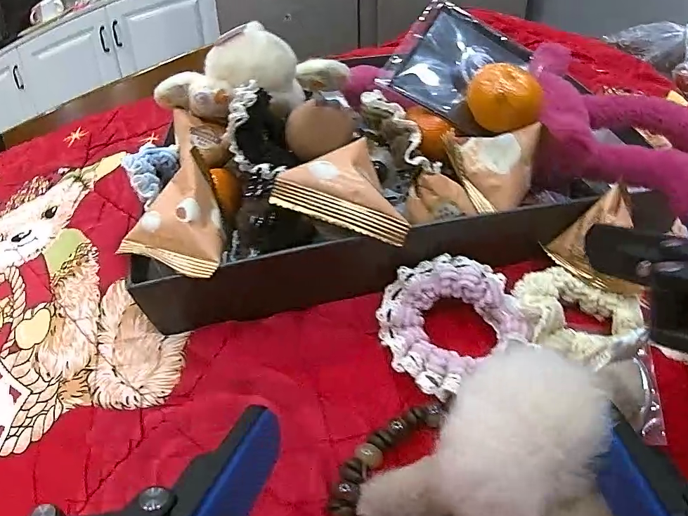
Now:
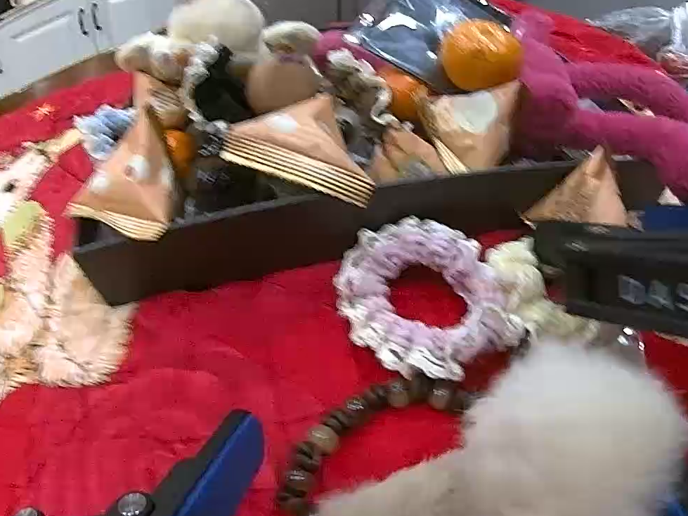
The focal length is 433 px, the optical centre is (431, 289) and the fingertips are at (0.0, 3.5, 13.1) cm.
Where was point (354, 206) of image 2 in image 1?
[392, 245]
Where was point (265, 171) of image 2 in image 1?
[309, 214]
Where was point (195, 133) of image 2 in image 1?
[238, 174]
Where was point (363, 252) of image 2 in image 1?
[401, 286]
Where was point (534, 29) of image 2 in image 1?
[552, 61]
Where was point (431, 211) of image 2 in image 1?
[462, 247]
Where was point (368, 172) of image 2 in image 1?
[403, 213]
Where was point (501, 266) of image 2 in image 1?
[525, 297]
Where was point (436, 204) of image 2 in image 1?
[466, 241]
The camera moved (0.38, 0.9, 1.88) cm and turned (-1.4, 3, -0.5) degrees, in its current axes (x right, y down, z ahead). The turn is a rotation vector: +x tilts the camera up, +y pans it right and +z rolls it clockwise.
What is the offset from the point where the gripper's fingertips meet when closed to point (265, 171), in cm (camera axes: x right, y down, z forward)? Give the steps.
Same point in image 1: (309, 214)
Lens distortion: too large to triangulate
Depth ≈ 14.7 cm
Right of the camera ≈ -6.1 cm
Down from the camera ≈ -4.3 cm
Offset = (right, down, depth) - fingertips = (-6.1, -4.3, 14.7) - (0.0, 3.5, 13.1) = (-6.1, -7.8, 1.6) cm
Would the fingertips close on that exact spot? no
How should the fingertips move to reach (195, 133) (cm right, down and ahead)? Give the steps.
Same point in image 1: (238, 174)
Lens distortion: too large to triangulate
Depth ≈ 16.6 cm
Right of the camera ≈ -10.7 cm
Down from the camera ≈ -7.0 cm
Offset = (right, down, depth) - fingertips = (-10.7, -7.0, 16.6) - (0.0, 3.5, 13.1) = (-10.7, -10.5, 3.5) cm
Would the fingertips close on that exact spot? no
